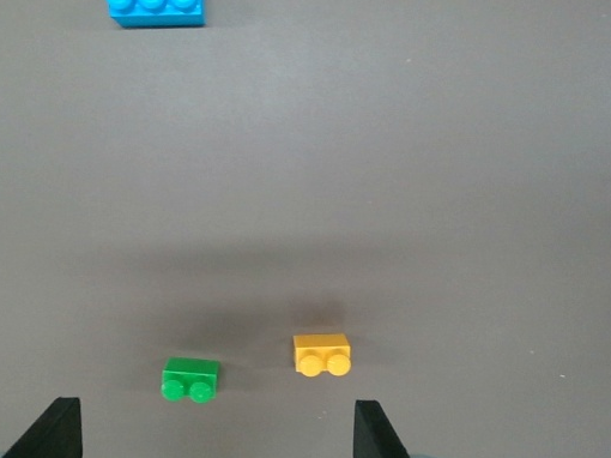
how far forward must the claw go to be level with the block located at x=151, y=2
~315 mm

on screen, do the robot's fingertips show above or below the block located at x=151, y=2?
below

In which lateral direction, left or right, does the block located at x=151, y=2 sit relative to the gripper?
left

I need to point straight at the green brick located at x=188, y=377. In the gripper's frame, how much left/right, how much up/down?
left: 61 mm and down: 134 mm

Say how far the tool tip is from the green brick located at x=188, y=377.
~391 mm

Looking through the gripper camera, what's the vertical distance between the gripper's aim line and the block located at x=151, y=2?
up: 265 mm

